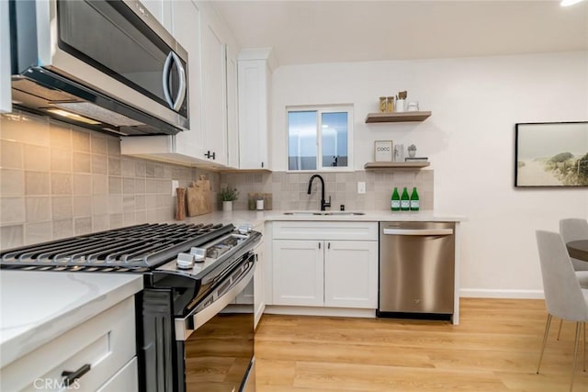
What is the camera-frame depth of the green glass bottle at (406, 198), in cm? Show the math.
Edges: (405, 187), (405, 210)
Real size across the view ≈ 24.0 cm
Apparent size = 210 - 187 = 23 px
Focal length ≈ 280 px
Distance = focal length * real size / apparent size = 280 * 24.0 / 23 = 292.2 cm
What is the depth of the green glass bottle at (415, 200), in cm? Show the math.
Edges: (414, 187), (414, 211)
Real size across the view ≈ 24.3 cm
Apparent size = 211 - 187 = 24 px
Distance = focal length * real size / apparent size = 280 * 24.3 / 24 = 283.5 cm
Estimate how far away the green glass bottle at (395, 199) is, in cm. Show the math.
Edges: (395, 187), (395, 211)
Real size across the view ≈ 24.4 cm
Apparent size = 211 - 187 = 24 px
Distance = focal length * real size / apparent size = 280 * 24.4 / 24 = 284.7 cm
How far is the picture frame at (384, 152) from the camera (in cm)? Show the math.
Edges: (383, 140), (383, 161)
Real size across the view ≈ 22.1 cm
Apparent size = 161 - 140 = 21 px
Distance = focal length * real size / apparent size = 280 * 22.1 / 21 = 294.7 cm
